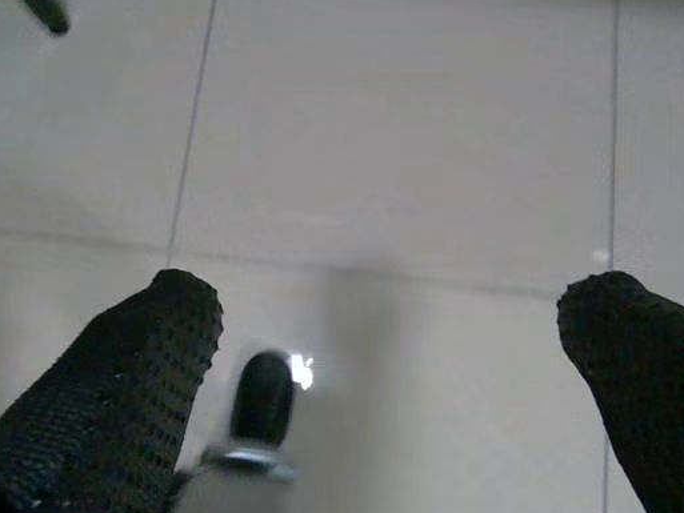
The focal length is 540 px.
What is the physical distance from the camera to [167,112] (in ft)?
2.26

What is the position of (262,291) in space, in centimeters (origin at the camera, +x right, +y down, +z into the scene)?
(-9.6, 4.2, 65.8)

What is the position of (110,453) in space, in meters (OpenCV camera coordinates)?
(-0.027, 0.023, 0.064)

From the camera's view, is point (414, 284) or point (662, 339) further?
point (414, 284)

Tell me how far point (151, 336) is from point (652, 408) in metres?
0.07

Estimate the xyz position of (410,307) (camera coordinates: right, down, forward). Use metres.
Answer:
(0.083, 0.061, 0.655)

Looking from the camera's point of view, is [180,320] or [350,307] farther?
[350,307]

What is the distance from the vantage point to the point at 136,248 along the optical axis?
0.67 meters

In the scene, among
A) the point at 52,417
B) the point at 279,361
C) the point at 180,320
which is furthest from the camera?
the point at 279,361

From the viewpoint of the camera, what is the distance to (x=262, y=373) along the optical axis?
2.059 ft

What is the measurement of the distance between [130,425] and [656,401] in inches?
2.80

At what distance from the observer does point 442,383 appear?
64.5 centimetres

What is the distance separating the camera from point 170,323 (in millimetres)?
82

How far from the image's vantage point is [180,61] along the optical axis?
699 millimetres

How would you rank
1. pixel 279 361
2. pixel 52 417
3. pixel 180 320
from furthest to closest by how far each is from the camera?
pixel 279 361 > pixel 180 320 > pixel 52 417

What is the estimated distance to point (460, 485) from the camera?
0.63 m

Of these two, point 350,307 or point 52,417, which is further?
point 350,307

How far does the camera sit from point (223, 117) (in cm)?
68.7

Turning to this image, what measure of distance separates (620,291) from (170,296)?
0.238ft

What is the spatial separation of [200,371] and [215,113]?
2.096ft

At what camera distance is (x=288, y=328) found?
652 mm

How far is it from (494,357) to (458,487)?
156 mm

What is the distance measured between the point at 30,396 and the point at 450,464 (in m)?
0.64
